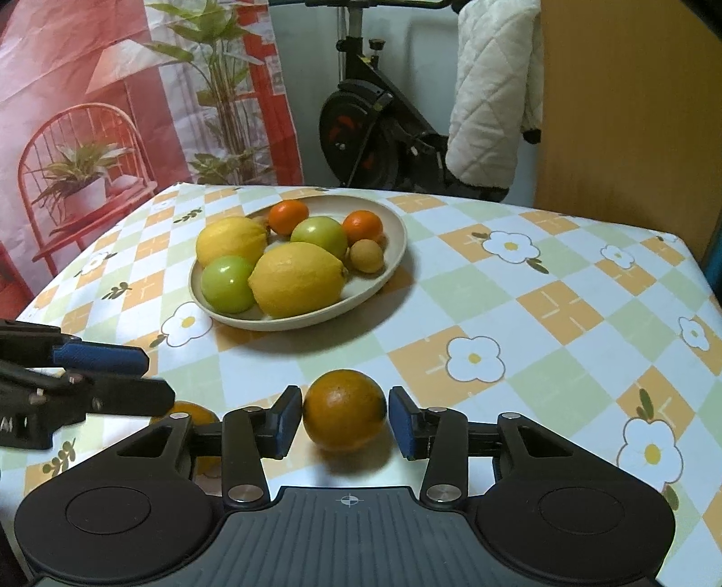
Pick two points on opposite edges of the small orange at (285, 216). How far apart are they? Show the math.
Actual size: about 4.1 cm
Edge pixels: (272, 229), (301, 201)
Apparent size = sqrt((301 - 272)^2 + (229 - 201)^2) = 40 px
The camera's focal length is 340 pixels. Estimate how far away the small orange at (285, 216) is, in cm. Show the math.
Depth = focal length * actual size / apparent size = 340 * 4.1 / 40 = 34.8 cm
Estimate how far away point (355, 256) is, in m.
0.265
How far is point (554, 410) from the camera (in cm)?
16.7
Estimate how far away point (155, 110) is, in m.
0.728
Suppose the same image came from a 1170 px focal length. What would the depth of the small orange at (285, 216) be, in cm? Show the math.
Depth = focal length * actual size / apparent size = 1170 * 4.1 / 40 = 119.9 cm
